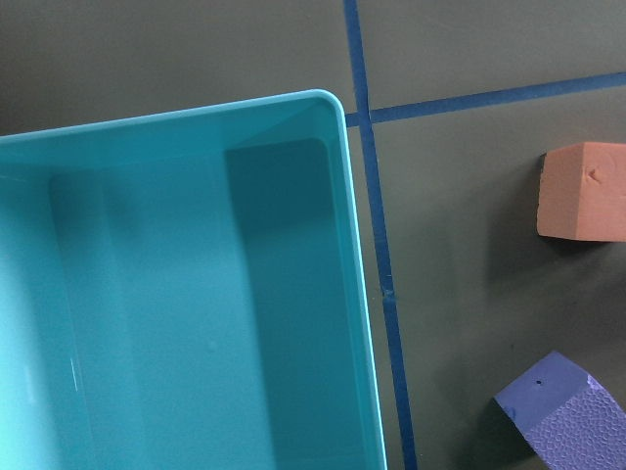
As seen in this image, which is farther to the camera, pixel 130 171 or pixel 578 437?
pixel 130 171

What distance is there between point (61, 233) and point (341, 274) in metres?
0.22

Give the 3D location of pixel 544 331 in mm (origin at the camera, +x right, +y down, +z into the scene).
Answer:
(177, 72, 349)

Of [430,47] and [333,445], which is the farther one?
[333,445]

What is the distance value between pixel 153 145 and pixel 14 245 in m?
0.13

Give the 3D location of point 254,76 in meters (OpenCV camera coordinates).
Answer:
(-0.044, -0.120, 0.341)

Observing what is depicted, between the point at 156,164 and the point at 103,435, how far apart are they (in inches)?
8.78

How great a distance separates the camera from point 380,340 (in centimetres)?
35.4

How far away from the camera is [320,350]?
1.165ft

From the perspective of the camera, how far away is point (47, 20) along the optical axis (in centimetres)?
34.3

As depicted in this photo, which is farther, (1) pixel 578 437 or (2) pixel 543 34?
(2) pixel 543 34

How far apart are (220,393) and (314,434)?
81mm

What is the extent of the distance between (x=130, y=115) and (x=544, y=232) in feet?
1.05

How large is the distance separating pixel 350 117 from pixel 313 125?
4.8 centimetres

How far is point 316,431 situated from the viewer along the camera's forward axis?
0.36m

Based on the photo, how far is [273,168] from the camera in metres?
0.34

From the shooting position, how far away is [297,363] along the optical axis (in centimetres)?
35.7

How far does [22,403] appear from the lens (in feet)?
1.04

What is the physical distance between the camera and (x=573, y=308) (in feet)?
1.14

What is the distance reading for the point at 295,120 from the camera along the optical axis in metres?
0.29

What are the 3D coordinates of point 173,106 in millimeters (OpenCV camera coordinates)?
(-106, -99, 345)
